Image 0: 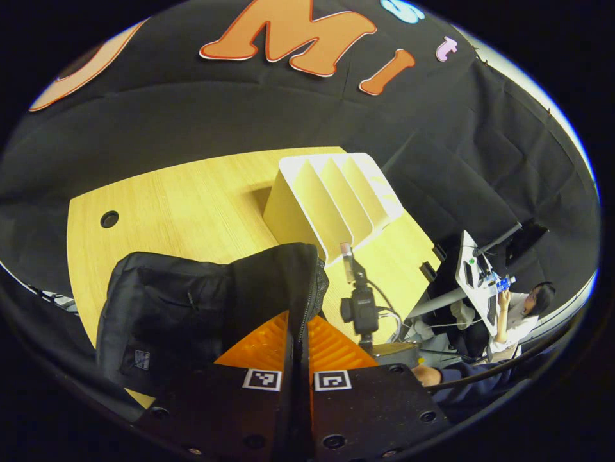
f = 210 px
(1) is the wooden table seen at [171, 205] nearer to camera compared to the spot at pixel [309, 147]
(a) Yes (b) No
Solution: a
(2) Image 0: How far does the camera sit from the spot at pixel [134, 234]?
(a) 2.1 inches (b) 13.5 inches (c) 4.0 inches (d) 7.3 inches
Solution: b
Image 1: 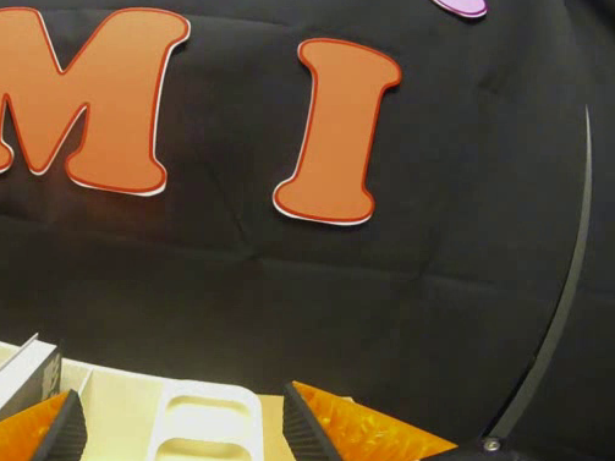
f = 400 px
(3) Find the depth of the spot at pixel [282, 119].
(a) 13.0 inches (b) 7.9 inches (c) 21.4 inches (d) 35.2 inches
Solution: c
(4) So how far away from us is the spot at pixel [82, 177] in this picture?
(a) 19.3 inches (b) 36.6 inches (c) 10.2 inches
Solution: a
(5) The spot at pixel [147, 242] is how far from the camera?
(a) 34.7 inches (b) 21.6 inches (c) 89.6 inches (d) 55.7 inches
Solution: b
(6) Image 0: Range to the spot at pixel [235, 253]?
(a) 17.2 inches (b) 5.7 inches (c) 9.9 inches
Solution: a
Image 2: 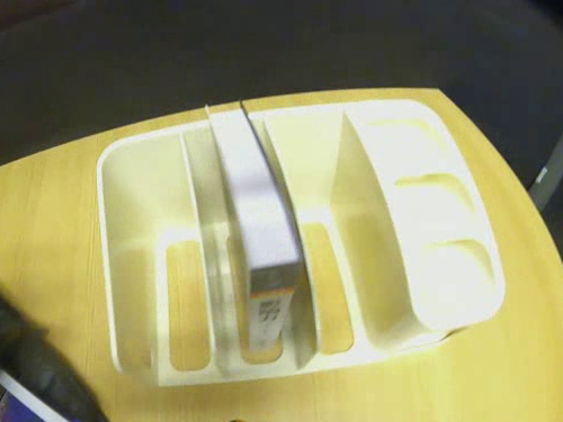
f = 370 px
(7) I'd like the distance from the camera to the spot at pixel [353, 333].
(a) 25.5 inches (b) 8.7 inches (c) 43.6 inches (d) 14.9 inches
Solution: d
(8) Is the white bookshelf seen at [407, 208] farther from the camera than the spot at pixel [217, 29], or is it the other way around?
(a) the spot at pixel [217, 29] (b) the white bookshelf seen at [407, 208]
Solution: a
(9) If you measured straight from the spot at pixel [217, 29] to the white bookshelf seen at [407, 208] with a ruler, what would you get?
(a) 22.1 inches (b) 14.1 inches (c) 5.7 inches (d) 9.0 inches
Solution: b
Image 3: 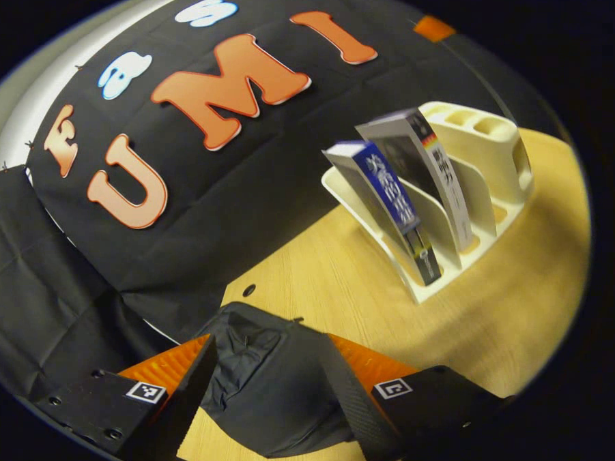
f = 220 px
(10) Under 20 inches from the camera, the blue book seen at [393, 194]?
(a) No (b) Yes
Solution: b
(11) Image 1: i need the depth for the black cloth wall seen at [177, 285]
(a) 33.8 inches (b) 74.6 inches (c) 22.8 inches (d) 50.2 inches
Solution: c
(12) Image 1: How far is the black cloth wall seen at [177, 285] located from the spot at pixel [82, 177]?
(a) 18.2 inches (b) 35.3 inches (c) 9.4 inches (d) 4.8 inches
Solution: c
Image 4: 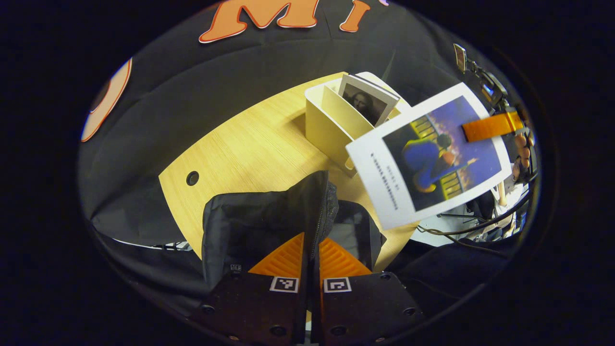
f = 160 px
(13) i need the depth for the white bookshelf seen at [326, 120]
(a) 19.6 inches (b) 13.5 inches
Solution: b
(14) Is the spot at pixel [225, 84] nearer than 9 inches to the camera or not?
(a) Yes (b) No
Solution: b
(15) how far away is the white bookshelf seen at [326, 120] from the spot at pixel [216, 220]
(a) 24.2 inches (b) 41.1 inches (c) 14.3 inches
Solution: c
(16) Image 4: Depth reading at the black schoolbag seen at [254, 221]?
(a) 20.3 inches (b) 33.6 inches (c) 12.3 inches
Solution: c
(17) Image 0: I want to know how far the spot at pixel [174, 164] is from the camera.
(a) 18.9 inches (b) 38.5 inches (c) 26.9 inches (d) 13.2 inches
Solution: a
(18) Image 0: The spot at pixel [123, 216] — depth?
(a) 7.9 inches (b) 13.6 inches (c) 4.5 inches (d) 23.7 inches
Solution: b
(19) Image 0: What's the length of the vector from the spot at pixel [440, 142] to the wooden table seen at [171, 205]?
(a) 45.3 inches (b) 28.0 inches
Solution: a
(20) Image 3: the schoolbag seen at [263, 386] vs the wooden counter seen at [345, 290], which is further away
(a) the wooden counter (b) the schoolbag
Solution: a
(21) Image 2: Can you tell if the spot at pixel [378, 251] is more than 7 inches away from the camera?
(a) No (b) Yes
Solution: b
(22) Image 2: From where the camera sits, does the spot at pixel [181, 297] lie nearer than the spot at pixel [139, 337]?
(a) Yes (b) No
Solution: b
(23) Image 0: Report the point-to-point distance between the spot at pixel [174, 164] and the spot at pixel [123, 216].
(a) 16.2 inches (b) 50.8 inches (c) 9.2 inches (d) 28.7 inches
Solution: c
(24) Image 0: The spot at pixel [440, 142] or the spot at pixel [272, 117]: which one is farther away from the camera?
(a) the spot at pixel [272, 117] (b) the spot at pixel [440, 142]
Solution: b
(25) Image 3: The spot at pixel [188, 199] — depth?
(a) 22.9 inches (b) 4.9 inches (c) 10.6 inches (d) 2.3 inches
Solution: a
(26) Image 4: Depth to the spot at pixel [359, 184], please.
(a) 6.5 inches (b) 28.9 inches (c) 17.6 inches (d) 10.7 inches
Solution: c
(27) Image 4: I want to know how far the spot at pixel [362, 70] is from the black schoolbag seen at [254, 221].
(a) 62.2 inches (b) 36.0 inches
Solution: b
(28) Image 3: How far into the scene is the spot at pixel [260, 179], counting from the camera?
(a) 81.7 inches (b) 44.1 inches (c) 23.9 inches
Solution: c
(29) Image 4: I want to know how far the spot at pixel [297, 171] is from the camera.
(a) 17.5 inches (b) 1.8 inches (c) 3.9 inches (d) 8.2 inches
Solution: a
